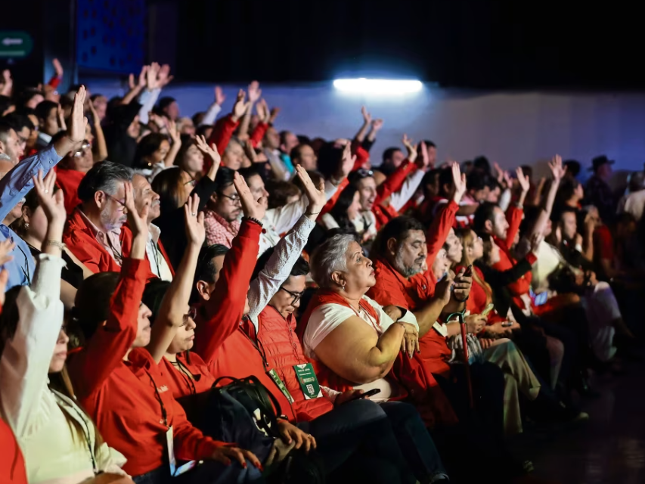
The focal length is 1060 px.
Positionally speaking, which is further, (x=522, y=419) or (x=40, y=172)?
(x=522, y=419)

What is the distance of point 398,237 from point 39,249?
1857mm

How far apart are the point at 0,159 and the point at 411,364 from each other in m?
1.87

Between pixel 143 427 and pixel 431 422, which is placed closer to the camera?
pixel 143 427

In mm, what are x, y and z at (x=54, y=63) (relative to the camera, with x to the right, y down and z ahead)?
(-2545, -1696, 10043)

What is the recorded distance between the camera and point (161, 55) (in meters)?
12.1

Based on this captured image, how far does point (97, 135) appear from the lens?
6345mm

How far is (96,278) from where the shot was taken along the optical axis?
10.2 ft

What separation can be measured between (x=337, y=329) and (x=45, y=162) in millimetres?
1309

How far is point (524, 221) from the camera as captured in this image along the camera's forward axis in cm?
725

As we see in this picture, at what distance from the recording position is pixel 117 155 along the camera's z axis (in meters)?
6.39

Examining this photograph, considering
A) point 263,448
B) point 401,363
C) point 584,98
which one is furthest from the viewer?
point 584,98

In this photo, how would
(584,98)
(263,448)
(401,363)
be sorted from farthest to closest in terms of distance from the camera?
(584,98)
(401,363)
(263,448)

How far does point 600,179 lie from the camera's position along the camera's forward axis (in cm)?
1127

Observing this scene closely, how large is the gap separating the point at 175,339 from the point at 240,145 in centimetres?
352

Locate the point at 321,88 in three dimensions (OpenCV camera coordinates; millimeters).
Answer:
(-9, -1776, 12291)

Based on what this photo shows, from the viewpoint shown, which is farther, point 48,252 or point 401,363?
point 401,363

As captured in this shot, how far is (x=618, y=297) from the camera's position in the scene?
840cm

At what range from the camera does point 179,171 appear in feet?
16.6

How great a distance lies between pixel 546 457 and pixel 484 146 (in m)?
7.40

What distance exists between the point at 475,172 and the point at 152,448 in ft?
19.8

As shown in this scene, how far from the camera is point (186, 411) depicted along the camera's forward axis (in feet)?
11.0

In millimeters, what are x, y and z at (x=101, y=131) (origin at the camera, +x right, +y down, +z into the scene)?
(-1336, -666, 6415)
